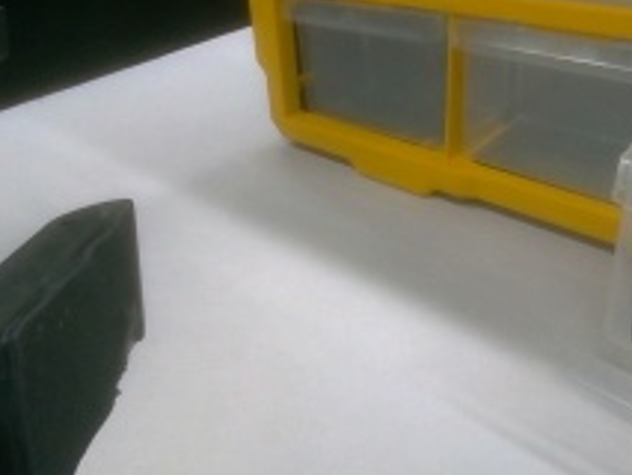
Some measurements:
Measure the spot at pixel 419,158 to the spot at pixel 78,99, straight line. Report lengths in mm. Around 320 millimetres, point to point.
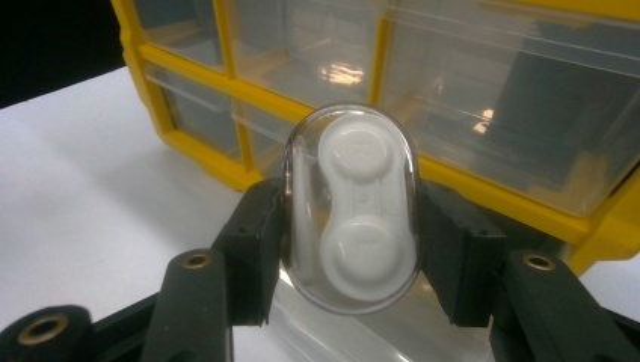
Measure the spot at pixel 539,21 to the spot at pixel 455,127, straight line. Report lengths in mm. Around 61 millimetres, point to point.
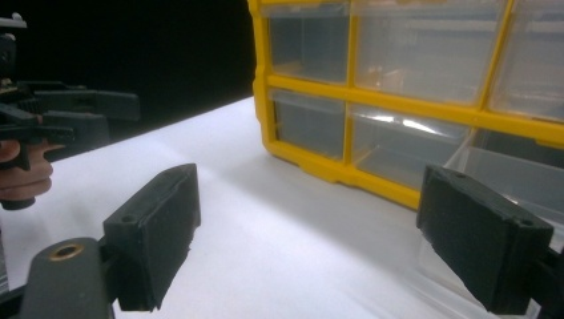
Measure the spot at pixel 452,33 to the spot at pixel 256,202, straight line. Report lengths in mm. Around 251 millimetres, point to point.
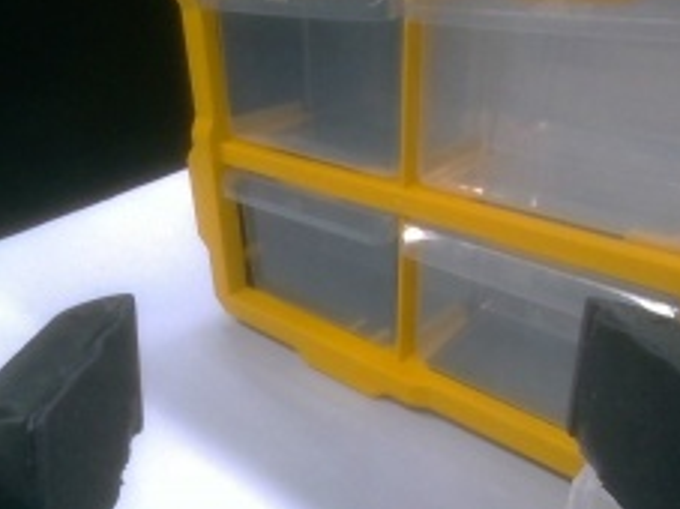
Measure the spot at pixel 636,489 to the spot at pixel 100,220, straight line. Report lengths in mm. Around 530 millimetres, point to point.
